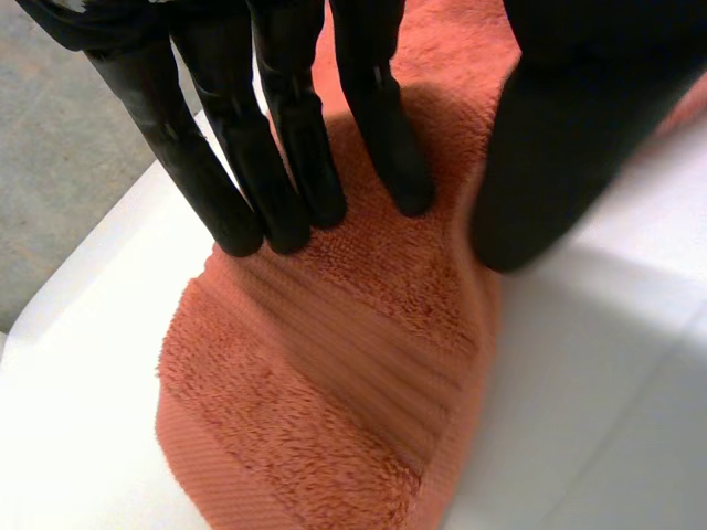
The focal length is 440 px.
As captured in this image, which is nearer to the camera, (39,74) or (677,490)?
(677,490)

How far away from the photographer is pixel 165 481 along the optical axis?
171 mm

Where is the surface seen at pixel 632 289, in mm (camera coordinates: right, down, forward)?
(66, 5, 103)

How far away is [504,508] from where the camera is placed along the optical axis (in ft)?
0.31

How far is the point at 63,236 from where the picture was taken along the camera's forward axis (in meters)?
0.51

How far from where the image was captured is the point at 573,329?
0.10 metres

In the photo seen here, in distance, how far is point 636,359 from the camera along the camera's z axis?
0.10 m

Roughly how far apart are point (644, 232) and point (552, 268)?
0.91 inches

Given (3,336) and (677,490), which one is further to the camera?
(3,336)

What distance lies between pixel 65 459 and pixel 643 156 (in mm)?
290

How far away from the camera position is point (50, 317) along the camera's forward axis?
0.41 meters

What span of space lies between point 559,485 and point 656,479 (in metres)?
0.02

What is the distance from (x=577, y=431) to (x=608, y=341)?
22 millimetres

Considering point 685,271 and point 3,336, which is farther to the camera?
point 3,336

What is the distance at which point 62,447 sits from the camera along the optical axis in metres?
0.24

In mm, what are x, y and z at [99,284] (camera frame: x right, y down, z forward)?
(-217, 13, 368)

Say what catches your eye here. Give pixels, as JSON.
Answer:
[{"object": "towel", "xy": [333, 387]}]

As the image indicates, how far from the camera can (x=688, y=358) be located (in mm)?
90
